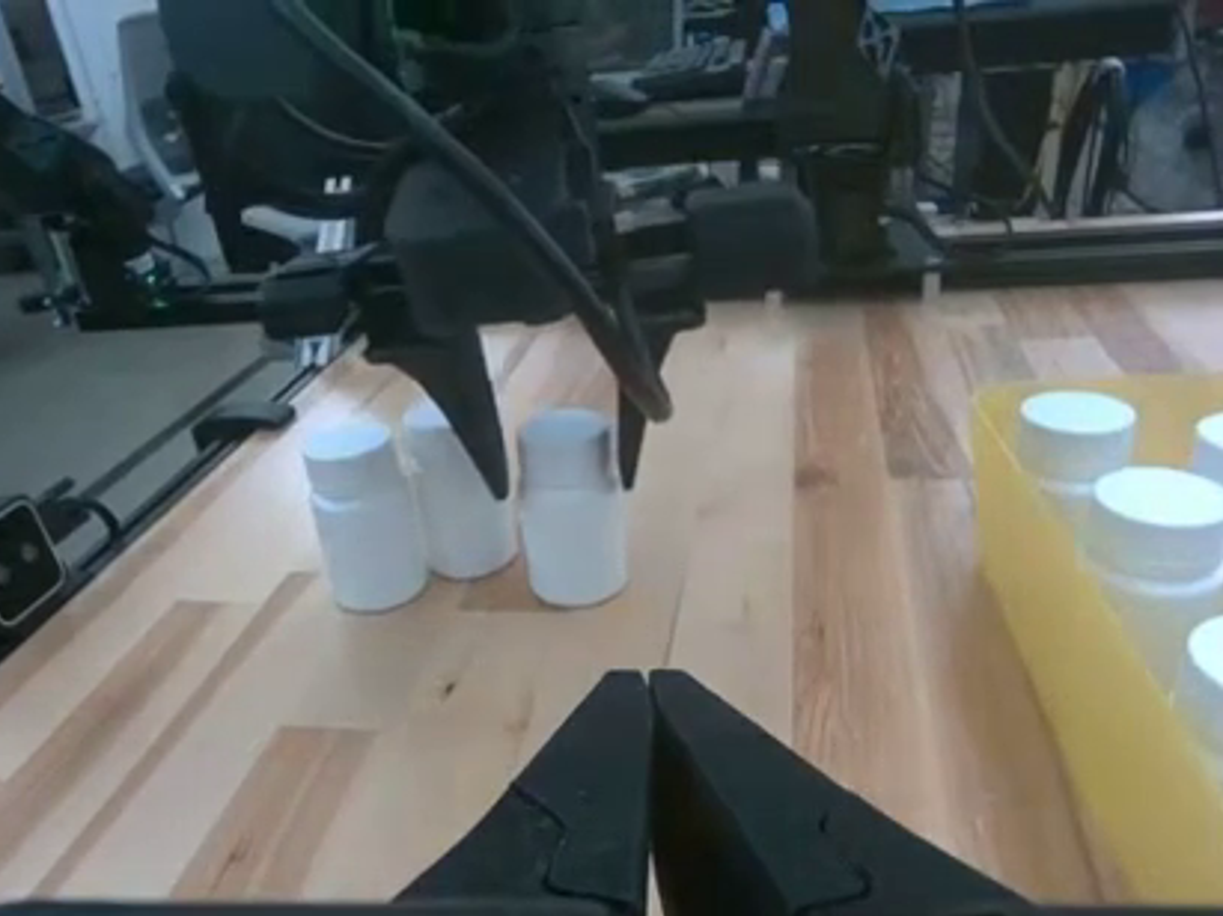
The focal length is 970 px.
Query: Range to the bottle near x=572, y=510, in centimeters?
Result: 36.4 cm.
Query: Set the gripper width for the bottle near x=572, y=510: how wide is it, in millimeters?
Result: 41 mm.
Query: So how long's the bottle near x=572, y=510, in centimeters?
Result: 7.7 cm.
